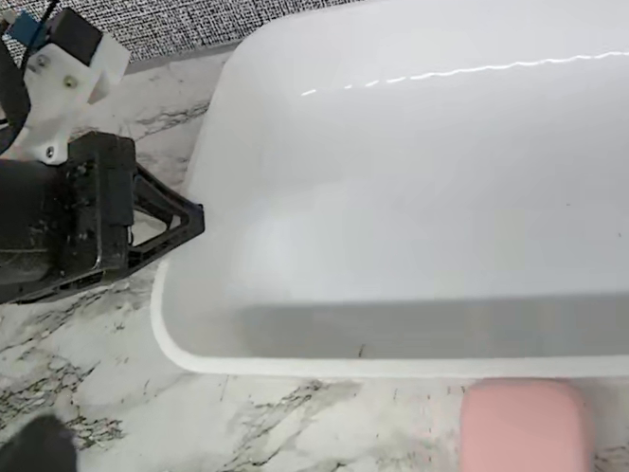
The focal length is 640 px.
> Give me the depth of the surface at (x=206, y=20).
0.632 meters
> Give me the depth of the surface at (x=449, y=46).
0.448 meters
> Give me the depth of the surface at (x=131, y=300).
0.511 meters
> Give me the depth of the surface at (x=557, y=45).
0.429 meters
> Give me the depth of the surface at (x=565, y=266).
0.382 meters
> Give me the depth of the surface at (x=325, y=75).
0.492 meters
